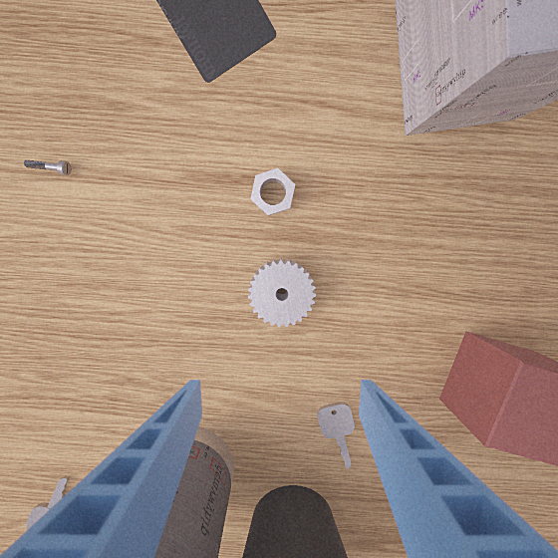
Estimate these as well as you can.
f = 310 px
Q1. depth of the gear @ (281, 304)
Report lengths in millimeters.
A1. 201 mm

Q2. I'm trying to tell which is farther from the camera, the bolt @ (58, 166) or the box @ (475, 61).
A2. the bolt

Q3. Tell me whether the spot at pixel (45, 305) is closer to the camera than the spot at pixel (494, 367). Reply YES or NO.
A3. NO

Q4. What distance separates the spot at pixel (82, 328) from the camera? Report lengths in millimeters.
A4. 226 mm

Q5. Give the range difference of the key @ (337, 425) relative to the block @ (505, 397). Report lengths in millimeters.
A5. 57 mm

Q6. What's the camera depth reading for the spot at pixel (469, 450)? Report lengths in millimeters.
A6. 241 mm

